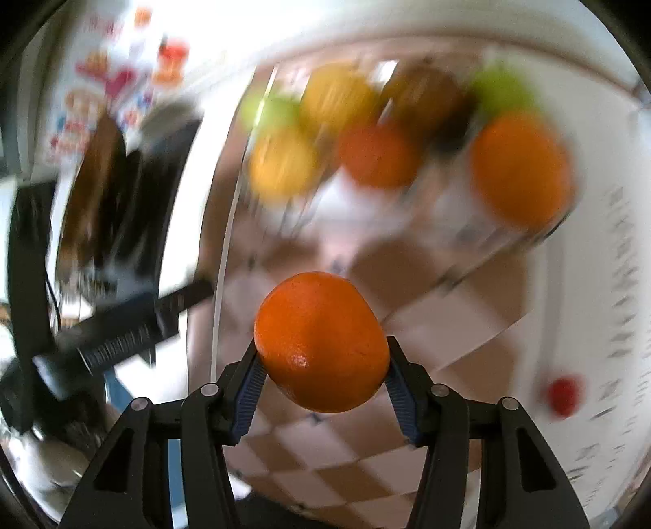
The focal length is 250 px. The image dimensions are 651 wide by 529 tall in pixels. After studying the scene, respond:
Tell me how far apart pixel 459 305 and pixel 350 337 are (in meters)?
0.102

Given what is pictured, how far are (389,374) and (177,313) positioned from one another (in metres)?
0.144

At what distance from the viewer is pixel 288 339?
90mm

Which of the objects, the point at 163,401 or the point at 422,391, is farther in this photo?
the point at 163,401

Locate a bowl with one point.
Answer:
[460, 228]

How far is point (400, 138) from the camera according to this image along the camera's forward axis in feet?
0.425

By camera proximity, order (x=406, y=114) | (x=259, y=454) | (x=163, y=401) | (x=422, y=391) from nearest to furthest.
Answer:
(x=422, y=391), (x=406, y=114), (x=259, y=454), (x=163, y=401)

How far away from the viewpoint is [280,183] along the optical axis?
15.9cm

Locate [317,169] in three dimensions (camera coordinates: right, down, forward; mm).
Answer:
(-4, -77, 172)

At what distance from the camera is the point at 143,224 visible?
0.327 metres

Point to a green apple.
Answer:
(503, 92)

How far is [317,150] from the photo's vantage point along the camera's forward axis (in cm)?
16.6

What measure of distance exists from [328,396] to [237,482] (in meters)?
0.268

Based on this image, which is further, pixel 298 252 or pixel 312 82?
pixel 298 252

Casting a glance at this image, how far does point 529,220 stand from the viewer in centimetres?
9.2

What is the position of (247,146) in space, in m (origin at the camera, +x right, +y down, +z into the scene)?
(-0.087, -0.149, 0.252)

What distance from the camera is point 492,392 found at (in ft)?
0.430

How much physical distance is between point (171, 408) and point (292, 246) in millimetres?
163

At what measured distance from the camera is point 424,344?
0.158m
